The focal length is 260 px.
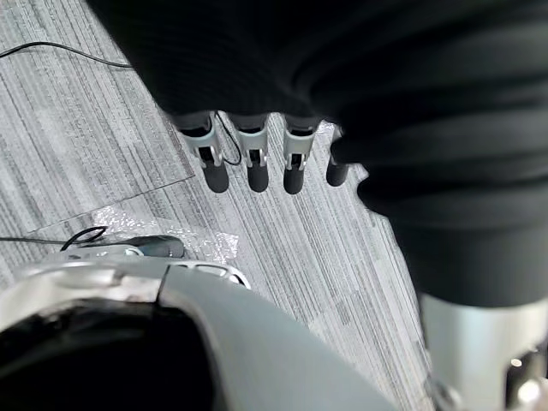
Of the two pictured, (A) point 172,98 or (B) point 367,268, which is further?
(B) point 367,268

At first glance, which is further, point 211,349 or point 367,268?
point 367,268

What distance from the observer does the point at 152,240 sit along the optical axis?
53.1 cm

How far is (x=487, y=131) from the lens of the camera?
0.046 m

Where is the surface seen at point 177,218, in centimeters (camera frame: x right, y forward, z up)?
(-22.4, 56.3, -1.0)

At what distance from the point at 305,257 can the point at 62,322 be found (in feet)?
2.019

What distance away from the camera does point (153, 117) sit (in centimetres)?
54.9

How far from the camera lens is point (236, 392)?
0.066 m

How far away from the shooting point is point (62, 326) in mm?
79

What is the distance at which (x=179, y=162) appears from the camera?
1.855 feet

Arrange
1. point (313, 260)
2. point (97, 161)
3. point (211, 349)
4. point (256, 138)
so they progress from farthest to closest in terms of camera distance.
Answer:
point (313, 260) → point (97, 161) → point (256, 138) → point (211, 349)

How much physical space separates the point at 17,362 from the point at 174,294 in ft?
0.144

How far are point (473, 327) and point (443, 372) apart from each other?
0.052ft

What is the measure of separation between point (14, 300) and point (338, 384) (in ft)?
0.341

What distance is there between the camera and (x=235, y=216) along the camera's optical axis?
0.603 meters

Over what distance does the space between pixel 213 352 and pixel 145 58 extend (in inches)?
3.37

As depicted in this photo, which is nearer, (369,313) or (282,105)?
(282,105)

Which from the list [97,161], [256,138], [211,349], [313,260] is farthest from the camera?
[313,260]

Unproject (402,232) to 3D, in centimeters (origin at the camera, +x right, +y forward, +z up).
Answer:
(2.9, 6.3, -0.4)

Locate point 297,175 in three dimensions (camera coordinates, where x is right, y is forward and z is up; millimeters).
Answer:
(12, 188, 28)

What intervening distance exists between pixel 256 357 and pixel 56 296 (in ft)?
0.221

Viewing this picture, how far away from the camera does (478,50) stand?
43 millimetres

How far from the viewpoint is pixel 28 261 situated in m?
0.485
